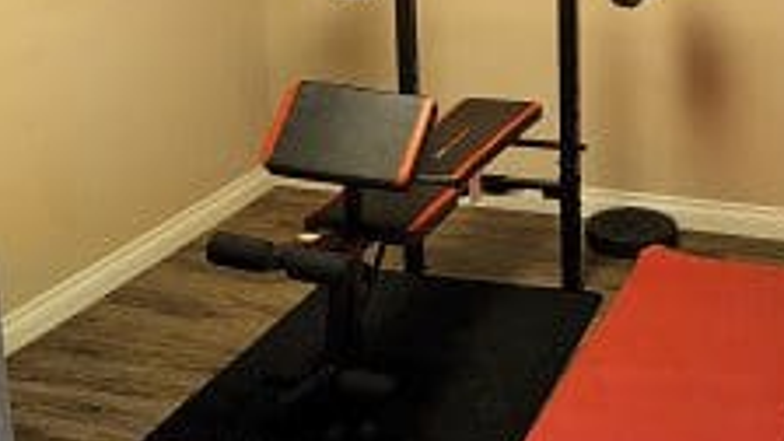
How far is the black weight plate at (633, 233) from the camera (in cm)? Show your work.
Opposite edges: (584, 233), (681, 233)
True size ≈ 32.1 cm
Apparent size = 681 − 584 = 97 px
Focal length ≈ 1220 px
Depth = focal length × true size ÷ apparent size = 1220 × 32.1 ÷ 97 = 403.7 cm
